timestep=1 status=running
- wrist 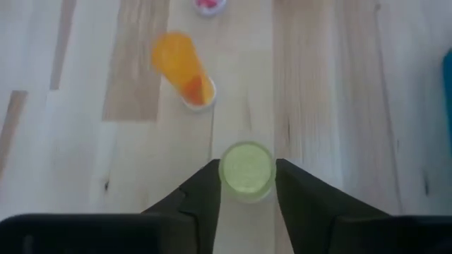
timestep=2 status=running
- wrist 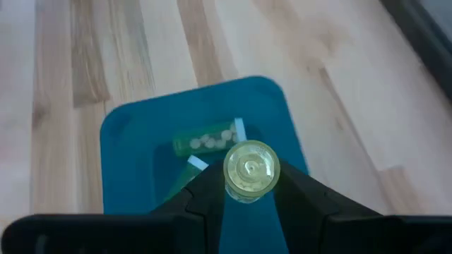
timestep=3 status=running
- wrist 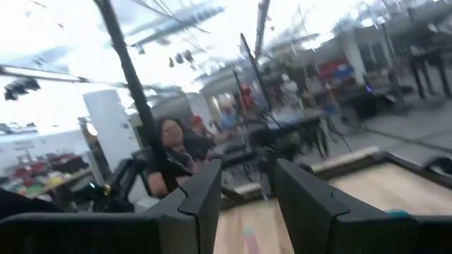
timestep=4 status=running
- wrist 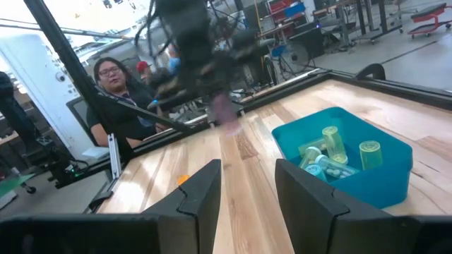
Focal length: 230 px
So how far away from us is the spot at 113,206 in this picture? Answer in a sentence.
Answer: Its depth is about 52.1 centimetres.
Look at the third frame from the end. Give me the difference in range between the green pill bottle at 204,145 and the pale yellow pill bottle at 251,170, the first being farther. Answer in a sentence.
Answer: My estimate is 10.7 centimetres.
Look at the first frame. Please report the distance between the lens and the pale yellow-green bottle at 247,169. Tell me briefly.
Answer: Roughly 9.3 centimetres from the viewpoint.
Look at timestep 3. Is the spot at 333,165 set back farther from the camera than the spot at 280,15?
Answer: No
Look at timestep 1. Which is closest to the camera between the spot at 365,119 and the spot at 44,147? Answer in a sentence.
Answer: The closer one is the spot at 365,119.
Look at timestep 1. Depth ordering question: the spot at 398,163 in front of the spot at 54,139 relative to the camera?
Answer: Yes
